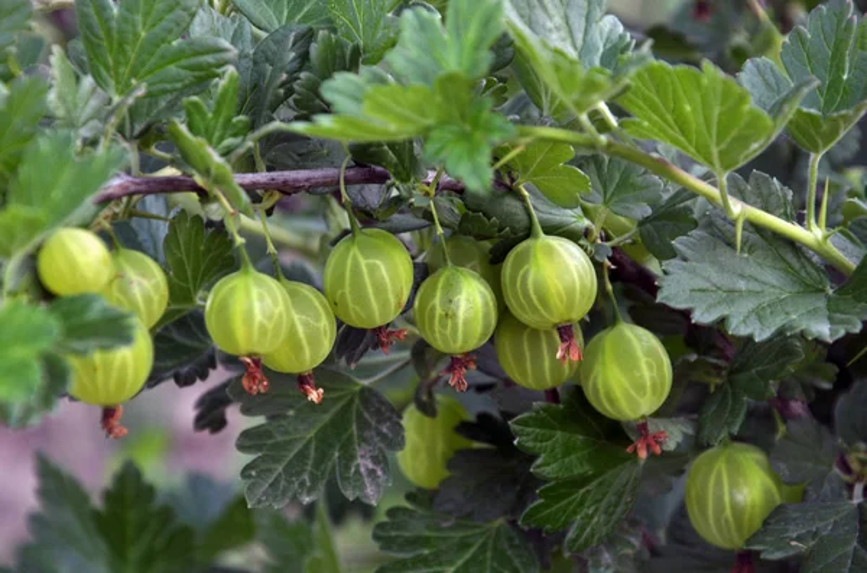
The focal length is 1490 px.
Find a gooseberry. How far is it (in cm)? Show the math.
Position in the image: (627, 378)
Edge pixels: (613, 326), (646, 455)
Apparent span = sqrt((646 - 613)^2 + (455 - 326)^2) = 133 px
Actual span: about 2.7 cm
Depth = focal length * actual span / apparent span = 1490 * 2.7 / 133 = 30.2 cm
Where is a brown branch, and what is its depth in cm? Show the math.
Position in the image: (262, 181)
Edge pixels: (94, 198), (458, 181)
Apparent span = sqrt((458 - 94)^2 + (198 - 181)^2) = 364 px
Actual span: about 6.9 cm
Depth = focal length * actual span / apparent span = 1490 * 6.9 / 364 = 28.2 cm
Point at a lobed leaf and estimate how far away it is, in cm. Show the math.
Position in the image: (317, 440)
Edge pixels: (239, 449), (402, 430)
Apparent span = sqrt((402 - 239)^2 + (449 - 430)^2) = 164 px
Actual span: about 3.6 cm
Depth = focal length * actual span / apparent span = 1490 * 3.6 / 164 = 32.7 cm
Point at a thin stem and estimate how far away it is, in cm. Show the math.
Position in the image: (701, 190)
Edge pixels: (522, 129), (854, 265)
Apparent span = sqrt((854 - 522)^2 + (265 - 129)^2) = 359 px
Actual span: about 7.1 cm
Depth = focal length * actual span / apparent span = 1490 * 7.1 / 359 = 29.5 cm
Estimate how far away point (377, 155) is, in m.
0.28
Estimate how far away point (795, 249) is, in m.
0.31
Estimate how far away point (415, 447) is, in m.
0.37
